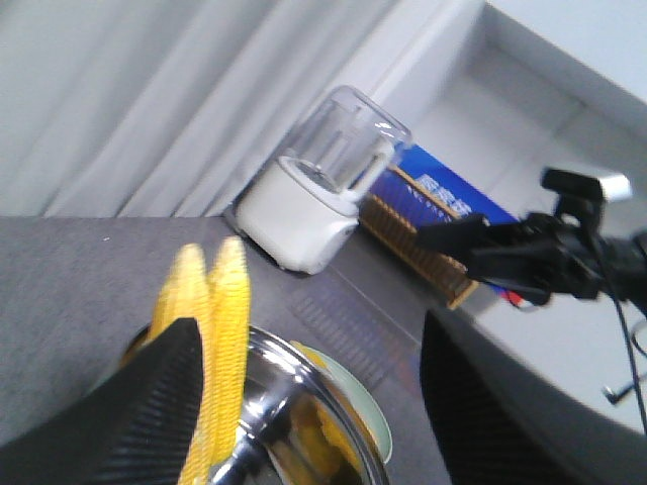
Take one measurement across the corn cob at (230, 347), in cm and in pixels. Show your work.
True span ≈ 16.8 cm
Endpoints: (227, 238), (233, 448)
Span in the image = √((233 - 227)² + (448 - 238)²) = 210 px
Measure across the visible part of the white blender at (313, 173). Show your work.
True span ≈ 21.0 cm
Endpoints: (278, 147), (358, 207)
Span in the image = √((358 - 278)² + (207 - 147)²) = 100 px
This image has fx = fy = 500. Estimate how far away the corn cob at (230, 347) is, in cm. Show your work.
Distance = focal length × true span / span in the image = 500 × 16.8 / 210 = 40.0 cm
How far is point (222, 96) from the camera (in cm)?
72.6
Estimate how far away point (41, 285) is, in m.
0.547
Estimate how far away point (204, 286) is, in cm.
35.7
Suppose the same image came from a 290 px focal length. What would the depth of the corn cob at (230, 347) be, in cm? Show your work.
Distance = focal length × true span / span in the image = 290 × 16.8 / 210 = 23.2 cm
